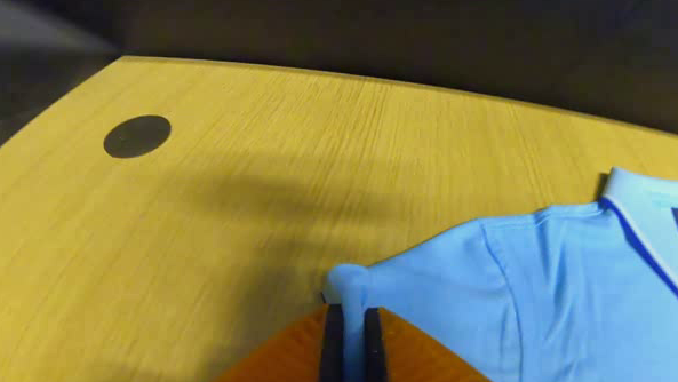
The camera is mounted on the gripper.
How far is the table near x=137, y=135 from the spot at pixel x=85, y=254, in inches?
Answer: Close to 4.1 inches.
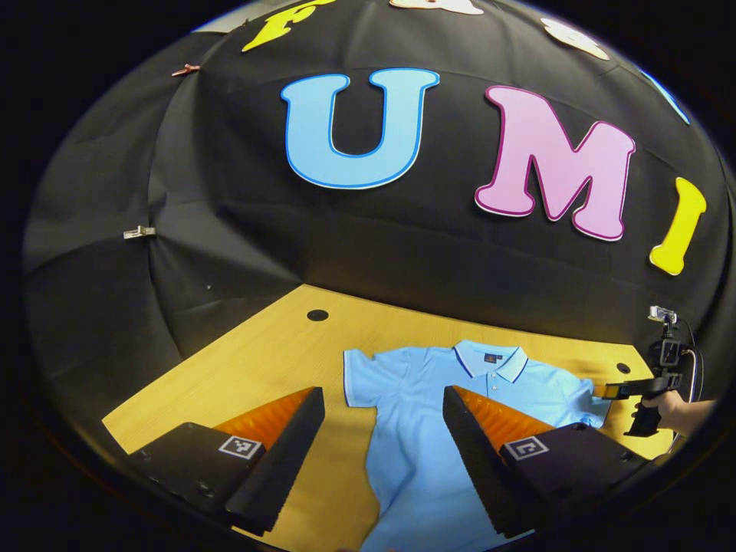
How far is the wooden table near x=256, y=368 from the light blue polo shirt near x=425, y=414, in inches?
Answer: Close to 11.7 inches.
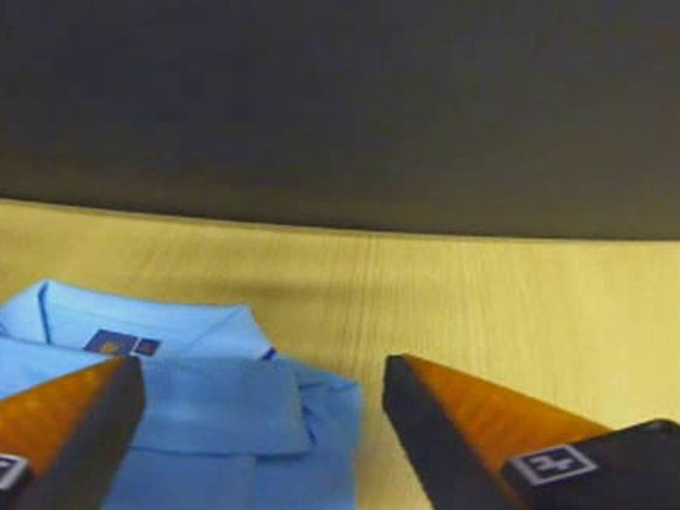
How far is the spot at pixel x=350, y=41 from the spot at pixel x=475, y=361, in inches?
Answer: Close to 8.3 inches.
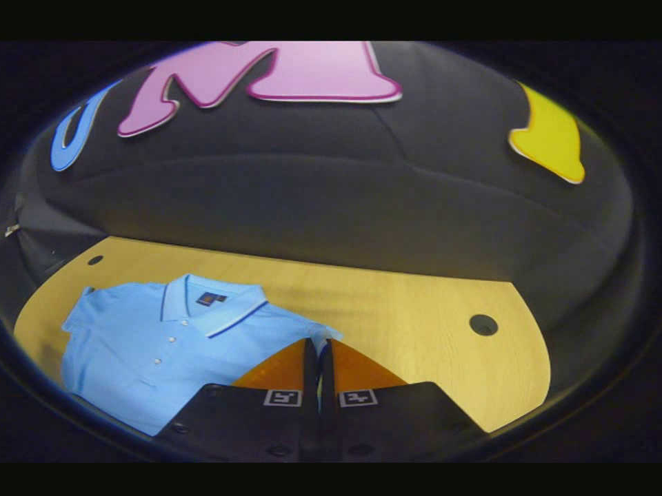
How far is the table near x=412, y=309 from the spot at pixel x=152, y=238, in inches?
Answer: Close to 24.8 inches.
